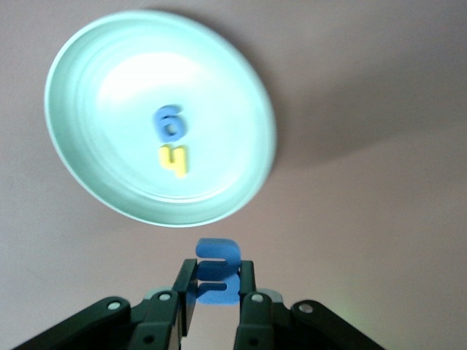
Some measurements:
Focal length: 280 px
What depth does the camera see the blue plate located at (159, 116) at (millimetres)? Roughly is fine.
251
Is the breadth of the blue plate located at (159, 116) smaller than 100 millimetres? (yes/no)
No
